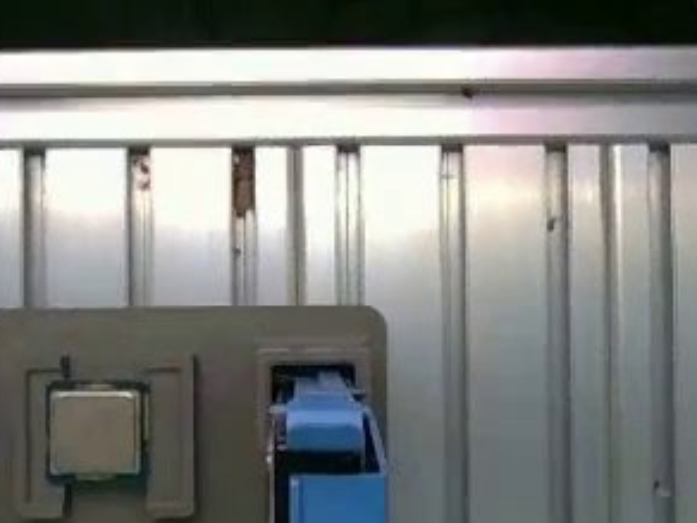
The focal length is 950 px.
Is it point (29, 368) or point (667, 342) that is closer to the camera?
point (29, 368)

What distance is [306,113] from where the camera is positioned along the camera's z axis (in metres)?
0.36

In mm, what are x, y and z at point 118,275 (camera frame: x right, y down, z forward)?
(-87, 5, 355)

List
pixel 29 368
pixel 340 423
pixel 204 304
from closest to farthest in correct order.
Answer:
1. pixel 340 423
2. pixel 29 368
3. pixel 204 304

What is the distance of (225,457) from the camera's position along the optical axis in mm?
346

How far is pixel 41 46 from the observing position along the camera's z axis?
118.5cm

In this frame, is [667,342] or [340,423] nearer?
[340,423]

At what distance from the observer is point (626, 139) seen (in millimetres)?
369

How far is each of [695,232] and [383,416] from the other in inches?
5.49

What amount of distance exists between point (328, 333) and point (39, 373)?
0.347 ft

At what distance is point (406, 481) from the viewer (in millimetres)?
357

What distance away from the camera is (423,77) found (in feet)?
1.20

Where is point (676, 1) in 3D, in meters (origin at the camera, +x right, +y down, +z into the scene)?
(0.417, -0.331, 1.228)

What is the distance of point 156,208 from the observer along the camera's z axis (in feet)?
1.17

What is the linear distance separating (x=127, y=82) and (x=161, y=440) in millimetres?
135

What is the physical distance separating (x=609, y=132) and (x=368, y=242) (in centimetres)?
10.2

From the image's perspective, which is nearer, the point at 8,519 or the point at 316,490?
the point at 316,490

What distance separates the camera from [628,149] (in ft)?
1.21

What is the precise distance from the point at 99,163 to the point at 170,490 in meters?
0.12

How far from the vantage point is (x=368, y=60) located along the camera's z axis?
36.3 cm

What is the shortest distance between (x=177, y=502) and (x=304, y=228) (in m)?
0.11

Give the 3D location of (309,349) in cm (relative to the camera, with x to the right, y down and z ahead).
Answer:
(-1.4, 3.1, 32.7)

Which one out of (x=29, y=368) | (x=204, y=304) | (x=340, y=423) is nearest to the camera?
(x=340, y=423)
